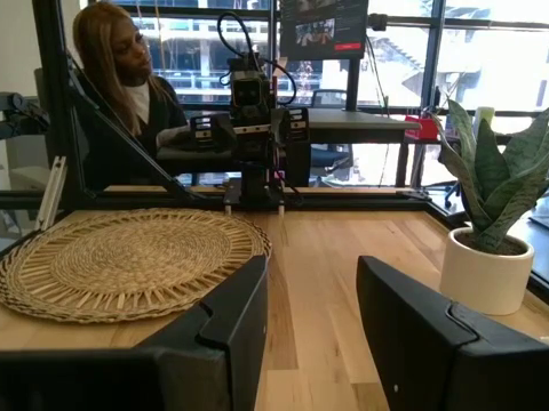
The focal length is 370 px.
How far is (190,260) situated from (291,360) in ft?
0.778

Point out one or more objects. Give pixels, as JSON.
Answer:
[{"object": "person", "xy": [122, 80]}]

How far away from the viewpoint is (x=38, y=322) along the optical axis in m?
0.403

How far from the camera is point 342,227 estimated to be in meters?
0.689

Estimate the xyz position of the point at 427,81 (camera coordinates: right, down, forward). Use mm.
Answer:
(1383, -1122, 3310)

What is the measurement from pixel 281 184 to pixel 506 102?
134.73 inches

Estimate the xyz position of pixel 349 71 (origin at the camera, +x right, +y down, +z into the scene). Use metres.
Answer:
(0.301, -0.538, 1.478)

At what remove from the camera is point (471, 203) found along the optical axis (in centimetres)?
42.2

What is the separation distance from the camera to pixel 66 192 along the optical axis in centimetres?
74.1

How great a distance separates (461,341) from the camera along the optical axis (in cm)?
5.9

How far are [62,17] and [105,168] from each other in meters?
0.292

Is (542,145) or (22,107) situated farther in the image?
(22,107)

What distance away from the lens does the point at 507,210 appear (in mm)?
401

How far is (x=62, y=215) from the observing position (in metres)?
0.730

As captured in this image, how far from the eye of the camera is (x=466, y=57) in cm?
324.9

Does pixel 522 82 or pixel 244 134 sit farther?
pixel 522 82

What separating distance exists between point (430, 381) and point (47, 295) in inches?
19.28

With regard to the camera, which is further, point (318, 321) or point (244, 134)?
point (244, 134)
